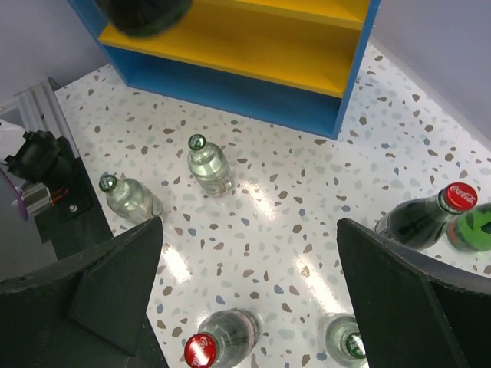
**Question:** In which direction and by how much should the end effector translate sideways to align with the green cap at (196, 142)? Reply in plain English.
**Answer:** Centering the tool tip on the green cap at (196, 142) calls for a sideways translation of 0.080 m left.

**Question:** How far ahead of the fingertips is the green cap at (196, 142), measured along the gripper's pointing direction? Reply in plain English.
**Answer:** Projected onto the approach axis, the distance from the fingertips to the green cap at (196, 142) comes to 0.257 m.

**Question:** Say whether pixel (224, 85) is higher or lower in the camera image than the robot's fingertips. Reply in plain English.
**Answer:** In the camera image, pixel (224, 85) appears higher than the robot's fingertips.

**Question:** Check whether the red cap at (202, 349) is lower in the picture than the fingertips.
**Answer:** Yes.

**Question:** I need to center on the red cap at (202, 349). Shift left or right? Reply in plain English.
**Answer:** Compared with the jaws, the red cap at (202, 349) is off to the left.

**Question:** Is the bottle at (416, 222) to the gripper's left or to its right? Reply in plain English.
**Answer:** The bottle at (416, 222) lies to the gripper's right.

